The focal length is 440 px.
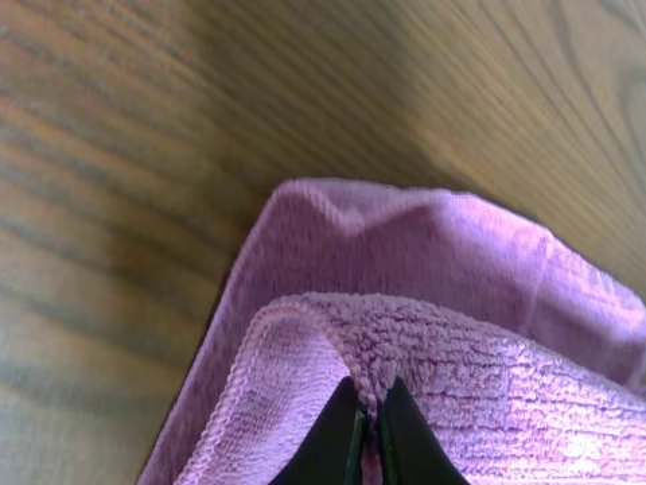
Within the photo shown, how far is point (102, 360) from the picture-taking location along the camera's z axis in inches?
5.10

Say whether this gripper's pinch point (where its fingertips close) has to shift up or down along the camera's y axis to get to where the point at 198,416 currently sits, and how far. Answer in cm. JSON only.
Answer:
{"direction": "down", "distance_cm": 2.0}

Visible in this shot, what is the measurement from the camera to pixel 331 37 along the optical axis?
0.509 ft

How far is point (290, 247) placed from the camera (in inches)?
5.86

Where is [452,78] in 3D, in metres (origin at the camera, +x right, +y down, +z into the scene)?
(0.057, -0.071, 0.185)

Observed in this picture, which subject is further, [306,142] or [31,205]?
[306,142]

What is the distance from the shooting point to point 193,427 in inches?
5.50

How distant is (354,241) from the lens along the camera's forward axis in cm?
15.7

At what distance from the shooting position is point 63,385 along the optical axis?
126 millimetres

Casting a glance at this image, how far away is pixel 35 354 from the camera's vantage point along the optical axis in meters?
0.122

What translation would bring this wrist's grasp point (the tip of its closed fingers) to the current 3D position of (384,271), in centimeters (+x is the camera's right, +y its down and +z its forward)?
(1.5, -2.3, 7.1)

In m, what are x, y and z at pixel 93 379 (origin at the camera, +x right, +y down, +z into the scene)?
(-0.064, 0.038, 0.129)

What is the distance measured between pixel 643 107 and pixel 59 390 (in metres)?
0.347

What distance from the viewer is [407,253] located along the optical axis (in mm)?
170

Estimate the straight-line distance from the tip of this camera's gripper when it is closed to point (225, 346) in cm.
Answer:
6.3

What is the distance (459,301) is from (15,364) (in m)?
0.152

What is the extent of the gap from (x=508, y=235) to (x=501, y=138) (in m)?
0.049

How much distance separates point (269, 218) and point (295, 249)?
0.044ft

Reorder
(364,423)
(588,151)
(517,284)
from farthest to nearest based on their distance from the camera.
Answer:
(588,151), (517,284), (364,423)

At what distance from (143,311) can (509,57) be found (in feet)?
0.630

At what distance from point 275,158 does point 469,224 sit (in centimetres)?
8.7

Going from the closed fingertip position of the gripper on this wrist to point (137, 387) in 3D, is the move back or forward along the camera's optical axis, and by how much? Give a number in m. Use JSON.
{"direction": "forward", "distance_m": 0.040}

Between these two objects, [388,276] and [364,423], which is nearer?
[364,423]

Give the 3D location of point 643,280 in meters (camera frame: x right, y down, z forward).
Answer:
(0.234, 0.028, 0.294)

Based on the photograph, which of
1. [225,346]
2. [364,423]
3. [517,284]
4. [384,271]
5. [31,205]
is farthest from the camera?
[517,284]

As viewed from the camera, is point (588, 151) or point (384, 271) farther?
point (588, 151)

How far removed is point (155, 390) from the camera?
0.137 m
